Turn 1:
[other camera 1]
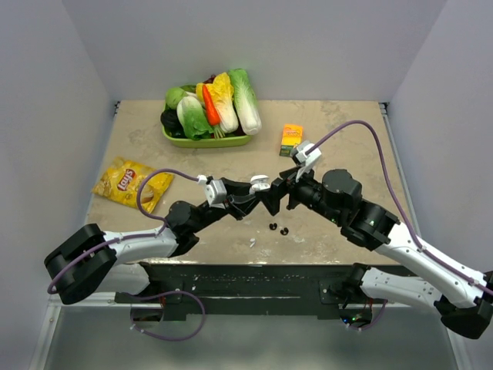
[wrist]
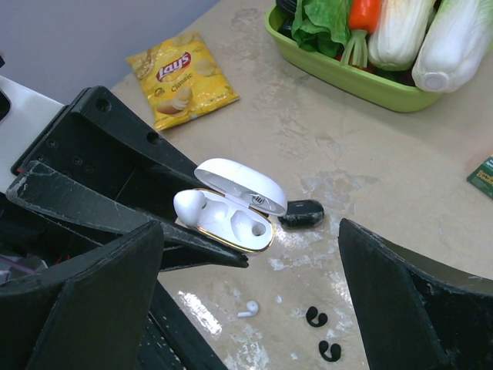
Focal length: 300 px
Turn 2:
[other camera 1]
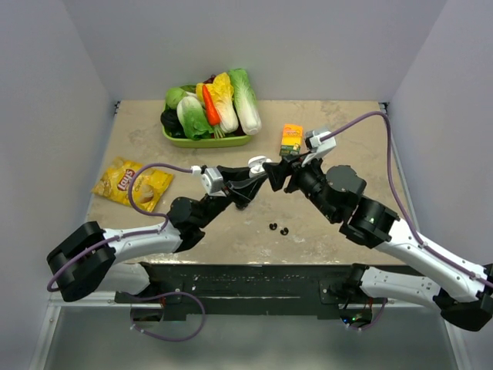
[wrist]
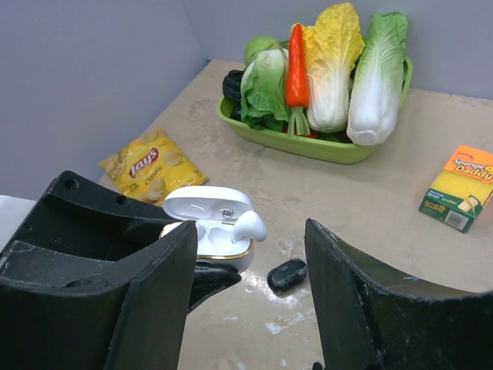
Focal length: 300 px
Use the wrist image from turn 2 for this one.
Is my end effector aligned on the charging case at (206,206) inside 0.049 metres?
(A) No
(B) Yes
(B) Yes
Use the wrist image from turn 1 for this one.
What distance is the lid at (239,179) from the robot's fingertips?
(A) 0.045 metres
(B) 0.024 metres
(B) 0.024 metres
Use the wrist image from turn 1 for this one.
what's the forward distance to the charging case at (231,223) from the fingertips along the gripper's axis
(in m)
0.007 metres.
